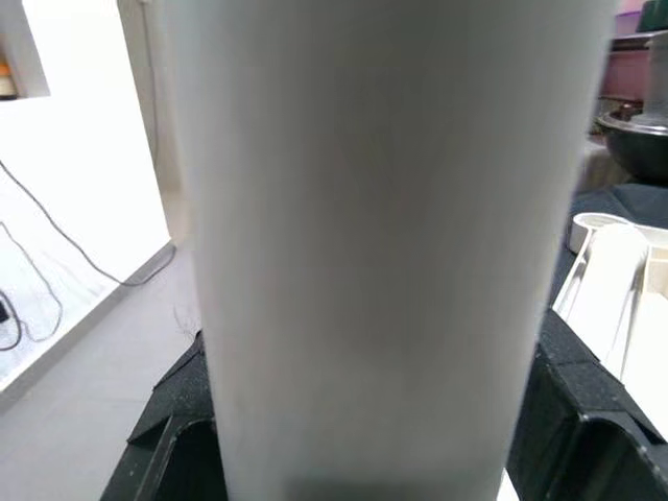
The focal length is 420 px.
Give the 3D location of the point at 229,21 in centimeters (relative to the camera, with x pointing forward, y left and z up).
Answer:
(4.2, 1.0, 2.2)

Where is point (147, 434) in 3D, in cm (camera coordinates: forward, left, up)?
(6.2, 2.7, -2.8)

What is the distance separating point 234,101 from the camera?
0.146 feet

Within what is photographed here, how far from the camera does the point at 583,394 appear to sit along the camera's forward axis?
2.44 inches

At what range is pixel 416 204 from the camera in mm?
45

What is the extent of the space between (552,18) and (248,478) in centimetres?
6.9

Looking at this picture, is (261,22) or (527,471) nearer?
(261,22)

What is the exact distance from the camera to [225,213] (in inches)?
1.98

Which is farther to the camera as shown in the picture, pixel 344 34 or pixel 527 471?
pixel 527 471

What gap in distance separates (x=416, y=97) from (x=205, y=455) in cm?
5.8

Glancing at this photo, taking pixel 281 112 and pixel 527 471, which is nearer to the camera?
pixel 281 112

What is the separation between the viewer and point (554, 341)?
0.070m

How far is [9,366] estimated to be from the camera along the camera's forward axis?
1169 millimetres

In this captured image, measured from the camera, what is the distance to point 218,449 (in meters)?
0.064

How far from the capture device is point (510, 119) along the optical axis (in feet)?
0.141

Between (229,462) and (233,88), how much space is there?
0.174ft

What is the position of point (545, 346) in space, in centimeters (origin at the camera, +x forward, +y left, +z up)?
(6.9, -3.5, -1.7)

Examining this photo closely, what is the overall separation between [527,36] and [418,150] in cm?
1.5

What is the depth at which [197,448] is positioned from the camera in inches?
2.45

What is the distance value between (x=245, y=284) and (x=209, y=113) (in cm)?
2.1
